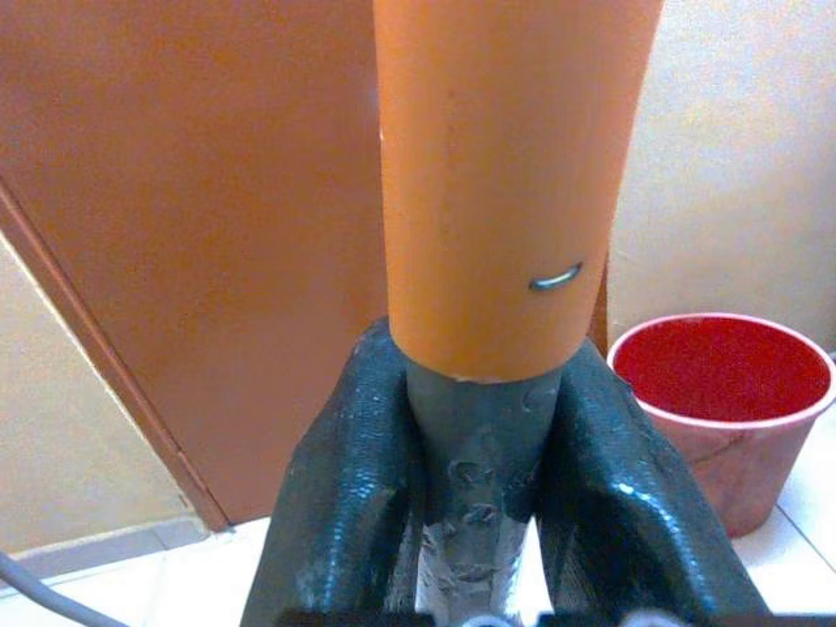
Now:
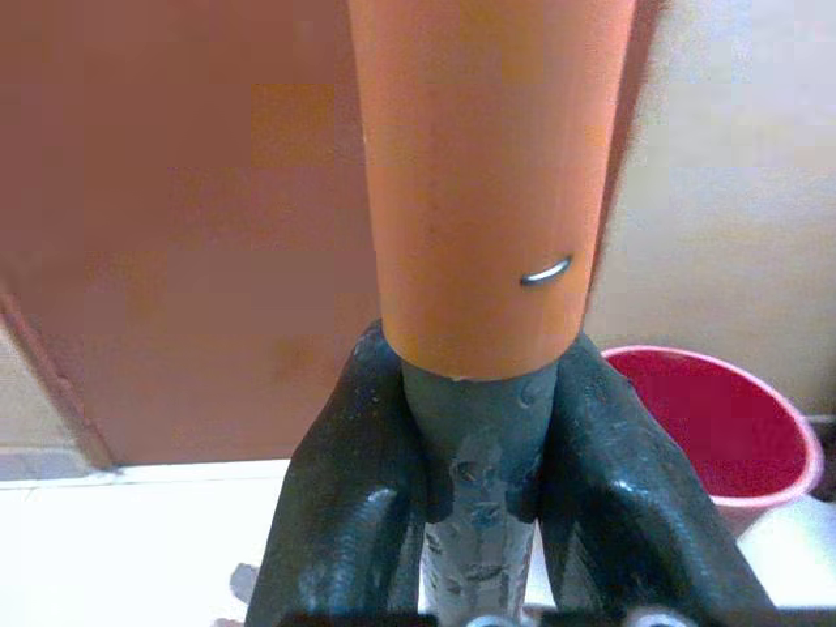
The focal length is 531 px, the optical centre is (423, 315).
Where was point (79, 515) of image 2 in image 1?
[208, 574]
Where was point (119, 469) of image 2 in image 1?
[232, 528]
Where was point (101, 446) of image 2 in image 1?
[216, 508]
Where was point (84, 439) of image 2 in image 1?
[201, 505]
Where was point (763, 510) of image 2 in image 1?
[800, 423]
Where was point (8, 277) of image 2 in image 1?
[133, 369]
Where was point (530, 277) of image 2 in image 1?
moved
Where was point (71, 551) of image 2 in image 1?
[209, 604]
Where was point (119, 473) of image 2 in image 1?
[233, 531]
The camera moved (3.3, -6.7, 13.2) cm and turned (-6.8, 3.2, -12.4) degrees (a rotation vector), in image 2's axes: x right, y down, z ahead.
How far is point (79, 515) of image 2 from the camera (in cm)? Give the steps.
In image 1: (208, 574)
Lens distortion: small
With the camera's turn undone = (208, 574) rotated by (6.8, -3.2, 12.4) degrees = (140, 453)
Disparity in y = 453 − 515 = -62 px
Pixels from centre = 453 − 315 = 138 px
Depth = (focal length × move down − pixels from centre × move ahead) / disparity = (531 × (-6.7) − 138 × 13.2) / (-62) = (-3557.7 − 1821.6) / (-62) = -5379.3 / (-62) = 86.8 cm
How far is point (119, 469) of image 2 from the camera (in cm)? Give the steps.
In image 1: (232, 528)
Lens distortion: small
With the camera's turn undone = (232, 528) rotated by (6.8, -3.2, 12.4) degrees = (171, 415)
Disparity in y = 415 − 469 = -54 px
Pixels from centre = 415 − 315 = 100 px
Depth = (focal length × move down − pixels from centre × move ahead) / disparity = (531 × (-6.7) − 100 × 13.2) / (-54) = (-3557.7 − 1320) / (-54) = -4877.7 / (-54) = 90.3 cm
